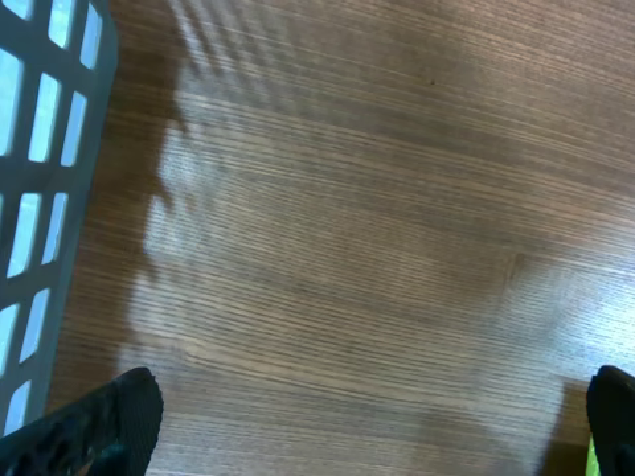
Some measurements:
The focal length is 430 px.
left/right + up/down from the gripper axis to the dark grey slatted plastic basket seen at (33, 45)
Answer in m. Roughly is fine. Move the gripper 0.11 m to the left and 0.07 m up.
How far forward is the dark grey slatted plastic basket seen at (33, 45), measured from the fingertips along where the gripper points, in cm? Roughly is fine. Estimated 8 cm.
